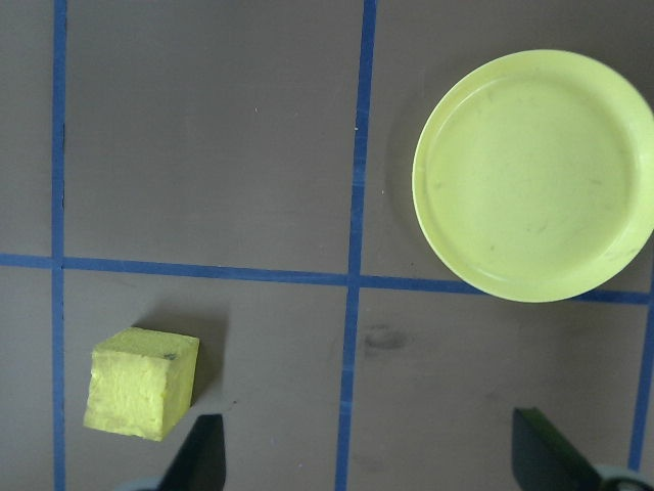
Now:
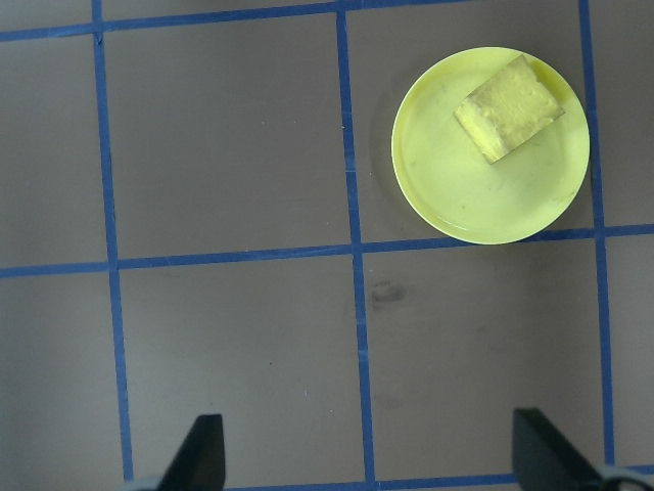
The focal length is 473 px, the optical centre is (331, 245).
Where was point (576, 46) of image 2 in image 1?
out of view
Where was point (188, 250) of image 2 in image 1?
[149, 256]
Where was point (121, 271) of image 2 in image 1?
[66, 271]
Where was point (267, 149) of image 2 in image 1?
[258, 145]
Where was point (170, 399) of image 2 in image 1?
hidden
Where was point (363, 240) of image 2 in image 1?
[362, 272]
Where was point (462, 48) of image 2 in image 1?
[522, 48]
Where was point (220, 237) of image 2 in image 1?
[189, 246]
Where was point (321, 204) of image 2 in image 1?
[317, 221]
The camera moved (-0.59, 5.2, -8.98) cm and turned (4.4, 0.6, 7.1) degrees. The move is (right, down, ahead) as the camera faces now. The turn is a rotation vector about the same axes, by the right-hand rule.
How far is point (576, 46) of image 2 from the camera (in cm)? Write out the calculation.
Same point in image 1: out of view, so can't triangulate
Depth ≈ 45.4 cm
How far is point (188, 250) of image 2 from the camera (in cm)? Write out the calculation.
Same point in image 1: (149, 256)
Lens distortion: small
With the camera's turn undone = (149, 256) rotated by (-4.4, -0.6, -7.1) degrees = (147, 316)
Disparity in y = 316 - 250 = 66 px
Pixels from centre = 316 - 245 = 71 px
Depth = (focal length × move down - pixels from centre × move ahead) / disparity = (473 × 5.2 - 71 × (-8.98)) / 66 = (2459.6 - (-637.58)) / 66 = 3097.18 / 66 = 46.9 cm
